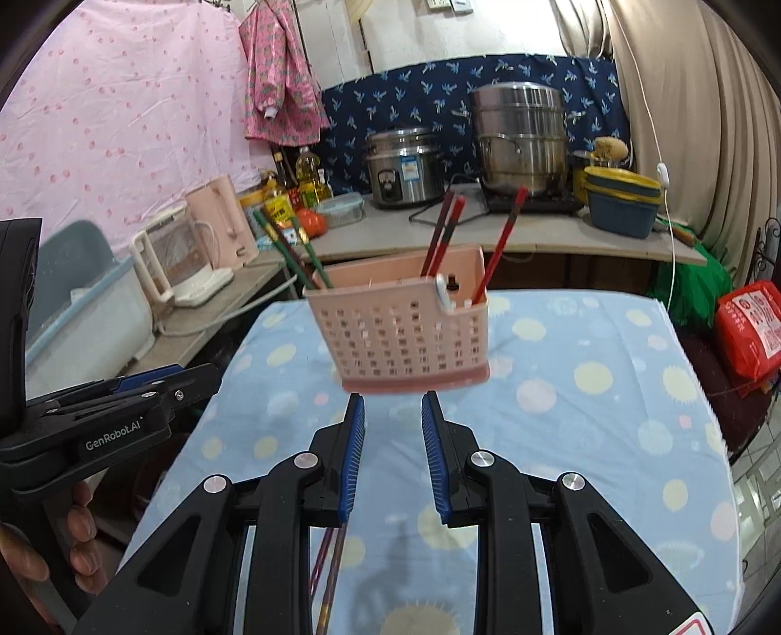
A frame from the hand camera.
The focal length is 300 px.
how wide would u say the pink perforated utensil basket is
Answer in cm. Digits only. 17.9
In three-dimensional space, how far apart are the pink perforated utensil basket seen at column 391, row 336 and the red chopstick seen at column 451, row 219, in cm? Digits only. 13.5
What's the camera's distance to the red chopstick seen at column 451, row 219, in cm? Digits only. 23.7
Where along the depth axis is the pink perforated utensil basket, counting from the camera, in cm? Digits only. 31.4
